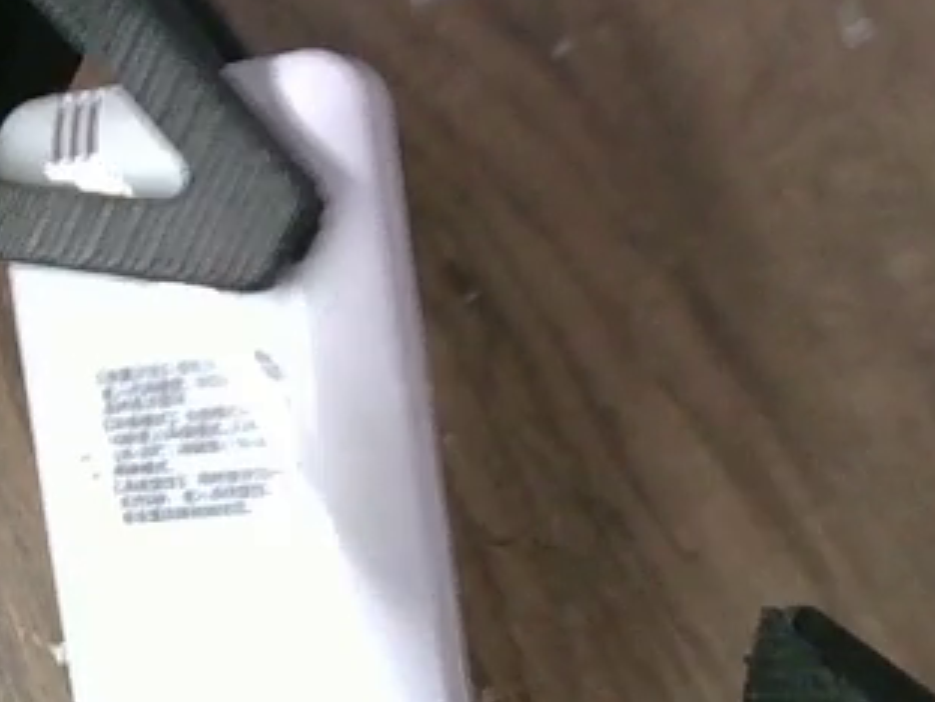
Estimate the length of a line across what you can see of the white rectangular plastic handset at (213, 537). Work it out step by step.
True size ≈ 5.3 cm
Endpoints: (54, 559), (440, 507)
Apparent size = √((440 − 54)² + (559 − 507)²) = 389 px
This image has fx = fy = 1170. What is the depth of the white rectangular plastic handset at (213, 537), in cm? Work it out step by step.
Depth = focal length × true size ÷ apparent size = 1170 × 5.3 ÷ 389 = 15.9 cm
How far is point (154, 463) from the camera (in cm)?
15.3
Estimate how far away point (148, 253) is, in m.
0.143
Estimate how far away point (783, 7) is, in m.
0.243
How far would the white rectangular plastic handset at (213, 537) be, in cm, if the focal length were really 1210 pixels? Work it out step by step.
Depth = focal length × true size ÷ apparent size = 1210 × 5.3 ÷ 389 = 16.5 cm
